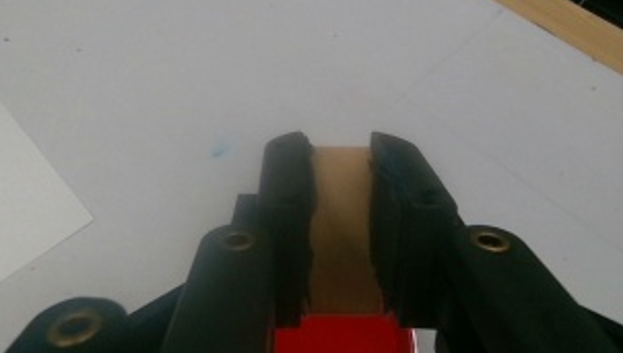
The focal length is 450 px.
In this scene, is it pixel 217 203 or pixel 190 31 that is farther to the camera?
pixel 190 31

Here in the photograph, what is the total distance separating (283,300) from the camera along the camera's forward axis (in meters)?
0.081

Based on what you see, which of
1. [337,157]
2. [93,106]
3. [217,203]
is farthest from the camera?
[93,106]

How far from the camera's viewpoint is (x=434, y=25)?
1.106 ft

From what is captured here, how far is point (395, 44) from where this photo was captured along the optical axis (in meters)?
0.319

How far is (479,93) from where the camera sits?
30.4 cm

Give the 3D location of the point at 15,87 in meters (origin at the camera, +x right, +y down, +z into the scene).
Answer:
(-0.172, -0.051, 0.252)

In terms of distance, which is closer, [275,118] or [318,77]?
[275,118]

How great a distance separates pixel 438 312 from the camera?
8.1cm

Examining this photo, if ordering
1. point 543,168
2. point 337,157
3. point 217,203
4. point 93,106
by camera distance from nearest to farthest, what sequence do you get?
point 337,157 → point 217,203 → point 93,106 → point 543,168

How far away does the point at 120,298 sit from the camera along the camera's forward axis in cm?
19.9

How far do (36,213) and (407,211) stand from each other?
0.202 m

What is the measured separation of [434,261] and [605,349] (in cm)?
3.0

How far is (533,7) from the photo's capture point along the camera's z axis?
0.393 m

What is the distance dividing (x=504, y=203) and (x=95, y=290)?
21.8 cm

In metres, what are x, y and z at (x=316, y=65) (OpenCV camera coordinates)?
(0.003, -0.074, 0.297)

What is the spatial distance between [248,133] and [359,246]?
0.174 m

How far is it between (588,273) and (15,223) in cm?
29.2

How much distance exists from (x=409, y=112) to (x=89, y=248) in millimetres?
198

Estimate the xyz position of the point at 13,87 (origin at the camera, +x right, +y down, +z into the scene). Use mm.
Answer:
(-173, -51, 252)

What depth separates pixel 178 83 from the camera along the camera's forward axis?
27.1 centimetres

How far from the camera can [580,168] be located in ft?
0.922

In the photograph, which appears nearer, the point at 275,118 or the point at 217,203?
the point at 217,203
